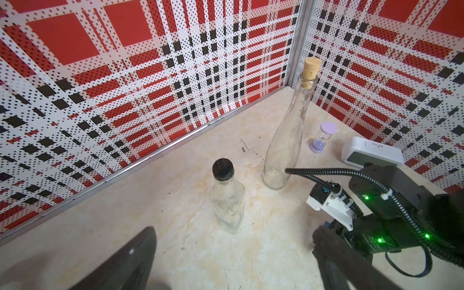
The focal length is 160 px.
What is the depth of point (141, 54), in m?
0.391
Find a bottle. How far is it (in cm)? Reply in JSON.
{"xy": [282, 154], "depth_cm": 36.0}
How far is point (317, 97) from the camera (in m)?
0.722
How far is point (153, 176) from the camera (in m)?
0.510
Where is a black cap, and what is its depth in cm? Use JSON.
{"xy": [223, 166], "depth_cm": 21.7}
